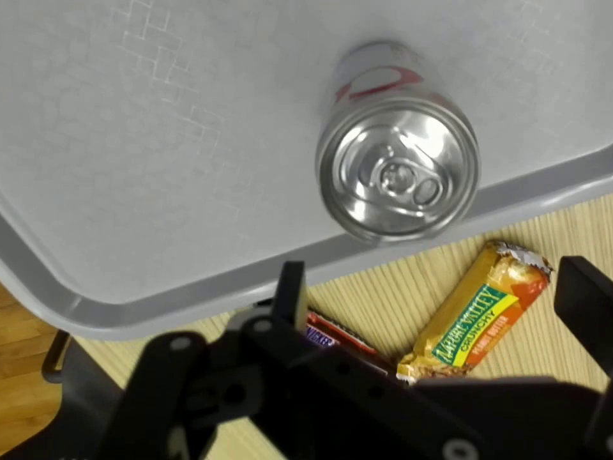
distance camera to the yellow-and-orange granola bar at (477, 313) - 283 millimeters
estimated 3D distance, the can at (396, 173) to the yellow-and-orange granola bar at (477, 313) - 167 millimeters
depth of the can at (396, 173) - 152 millimeters
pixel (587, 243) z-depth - 282 millimeters
